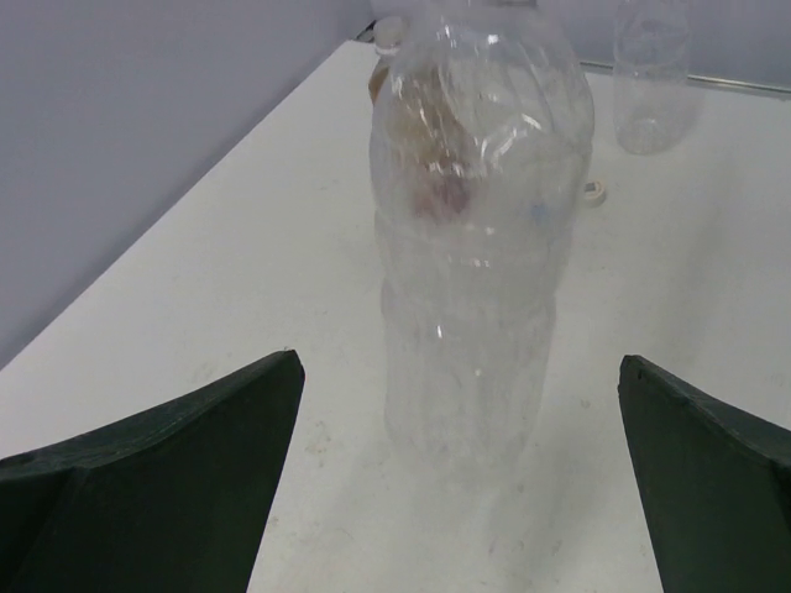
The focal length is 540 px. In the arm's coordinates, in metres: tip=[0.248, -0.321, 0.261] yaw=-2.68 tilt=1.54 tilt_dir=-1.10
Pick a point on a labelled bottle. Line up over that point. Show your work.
Labelled bottle: pixel (481, 135)
Spot straight below the gripper: (527, 559)
Gap right in the picture ≈ 0.014 m, after correcting for the viewing angle (in raw pixels, the point is left of the landing spot)
Gap up in the picture ≈ 0.039 m
Picture right, in the arm's axes = (cos(yaw), sin(yaw)) = (cos(-2.68), sin(-2.68)) = (-0.895, -0.445)
Picture up, in the arm's axes = (-sin(yaw), cos(yaw)) = (0.445, -0.895)
Move = gap right × picture right + gap up × picture up = 0.014 × (-0.895, -0.445) + 0.039 × (0.445, -0.895) = (0.005, -0.041) m
Target = tip + move = (0.248, -0.321) + (0.005, -0.041) = (0.253, -0.362) m
Length of the move = √(0.005² + (-0.041)²) = 0.041 m
Lined up before moving (within 0.02 m)? 0.041 ≥ 0.02, so no
